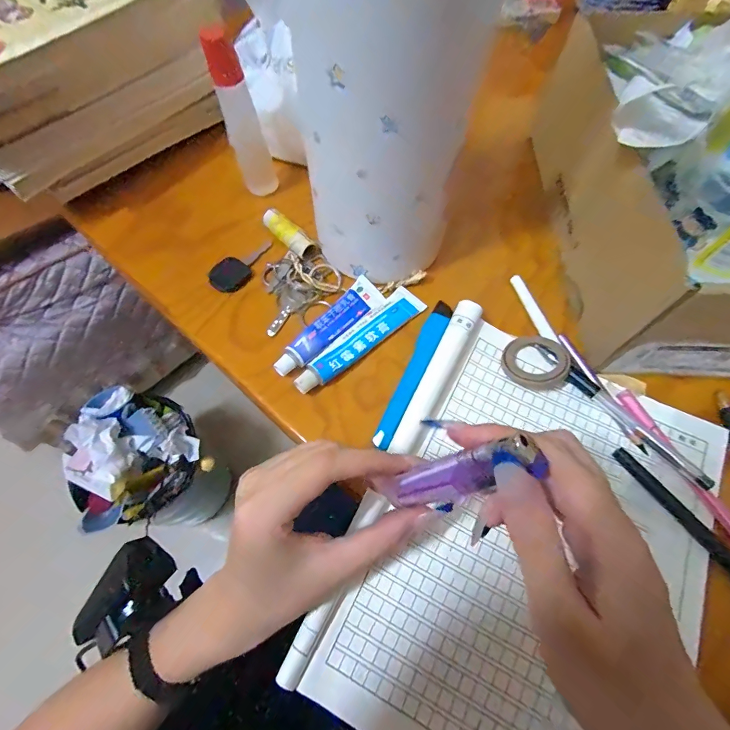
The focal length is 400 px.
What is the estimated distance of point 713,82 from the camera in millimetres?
275

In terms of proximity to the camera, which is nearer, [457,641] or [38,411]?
[457,641]

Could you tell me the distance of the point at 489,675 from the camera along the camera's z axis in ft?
0.72

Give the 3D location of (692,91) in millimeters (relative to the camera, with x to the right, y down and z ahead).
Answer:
(228, -191, 281)

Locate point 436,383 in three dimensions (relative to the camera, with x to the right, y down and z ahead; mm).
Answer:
(49, 13, 279)

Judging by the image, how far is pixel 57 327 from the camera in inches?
28.73

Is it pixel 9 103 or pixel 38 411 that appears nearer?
pixel 9 103

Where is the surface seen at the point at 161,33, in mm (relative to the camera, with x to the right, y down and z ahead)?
(-164, -266, 321)

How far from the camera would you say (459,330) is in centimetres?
28.9

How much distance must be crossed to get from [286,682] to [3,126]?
40.6 cm

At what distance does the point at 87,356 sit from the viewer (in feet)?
2.65

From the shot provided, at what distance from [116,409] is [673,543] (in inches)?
30.19

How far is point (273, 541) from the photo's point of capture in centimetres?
18.7

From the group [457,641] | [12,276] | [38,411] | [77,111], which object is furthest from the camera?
[38,411]

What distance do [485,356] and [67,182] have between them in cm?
38.3

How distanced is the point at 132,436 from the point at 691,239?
0.76 m

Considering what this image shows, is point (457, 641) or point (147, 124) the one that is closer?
point (457, 641)

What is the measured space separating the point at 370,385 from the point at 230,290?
146mm

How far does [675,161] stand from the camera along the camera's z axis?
281 millimetres

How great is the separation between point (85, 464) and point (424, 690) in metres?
0.65

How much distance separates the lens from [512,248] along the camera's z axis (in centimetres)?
34.9

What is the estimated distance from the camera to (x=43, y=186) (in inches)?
13.14

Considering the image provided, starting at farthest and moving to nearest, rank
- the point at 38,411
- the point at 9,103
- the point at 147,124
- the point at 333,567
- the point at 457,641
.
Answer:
the point at 38,411
the point at 147,124
the point at 9,103
the point at 457,641
the point at 333,567
